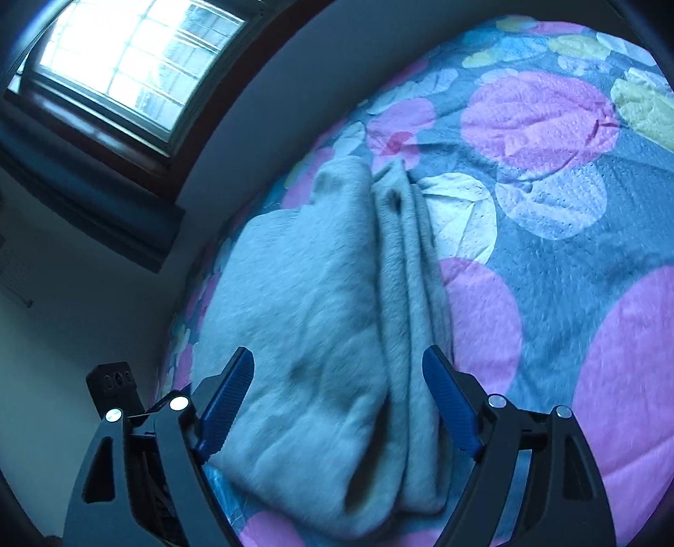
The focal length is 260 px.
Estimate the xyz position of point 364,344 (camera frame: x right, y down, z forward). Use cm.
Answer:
(1.3, 3.2, 13.4)

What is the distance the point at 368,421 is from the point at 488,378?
0.068 m

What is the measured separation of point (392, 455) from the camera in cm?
10.4

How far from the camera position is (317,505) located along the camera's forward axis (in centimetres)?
9.5

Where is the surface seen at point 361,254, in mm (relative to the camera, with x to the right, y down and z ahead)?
(13, -18, 163)

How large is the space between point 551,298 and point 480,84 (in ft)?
0.907

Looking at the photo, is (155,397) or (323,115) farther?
(155,397)

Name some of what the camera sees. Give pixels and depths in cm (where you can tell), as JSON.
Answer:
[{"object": "bright window", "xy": [134, 54]}, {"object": "dark curtain", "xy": [97, 210]}, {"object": "garment", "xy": [320, 320], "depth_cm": 14.7}]

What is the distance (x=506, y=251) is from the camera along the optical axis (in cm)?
13.8

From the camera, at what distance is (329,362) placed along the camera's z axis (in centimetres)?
13.5

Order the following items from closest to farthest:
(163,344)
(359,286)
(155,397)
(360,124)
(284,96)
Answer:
(359,286) → (360,124) → (284,96) → (155,397) → (163,344)

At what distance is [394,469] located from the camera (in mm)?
100

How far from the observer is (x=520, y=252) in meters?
0.130

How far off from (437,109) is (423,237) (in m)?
0.203

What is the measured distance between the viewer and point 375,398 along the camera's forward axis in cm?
11.8

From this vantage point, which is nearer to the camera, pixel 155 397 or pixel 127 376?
pixel 127 376

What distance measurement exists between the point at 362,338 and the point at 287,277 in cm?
8.9

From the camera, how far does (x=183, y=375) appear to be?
55.7cm
